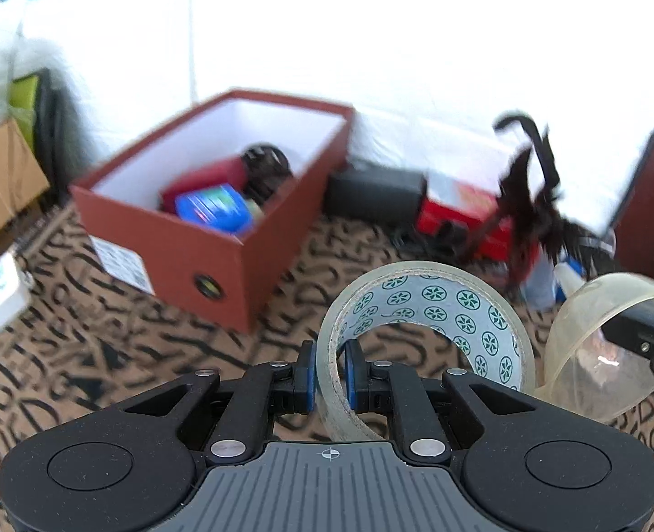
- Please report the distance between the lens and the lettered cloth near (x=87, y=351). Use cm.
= 23.8
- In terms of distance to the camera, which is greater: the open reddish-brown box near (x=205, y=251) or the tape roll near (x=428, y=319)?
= open reddish-brown box
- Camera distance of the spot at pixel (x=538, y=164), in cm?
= 36.1
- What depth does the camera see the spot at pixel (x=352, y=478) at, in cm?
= 5.3
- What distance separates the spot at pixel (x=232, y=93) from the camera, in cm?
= 42.1
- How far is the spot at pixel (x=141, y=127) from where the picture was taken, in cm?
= 50.8
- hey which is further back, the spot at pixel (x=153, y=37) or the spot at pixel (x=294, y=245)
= spot at pixel (x=153, y=37)
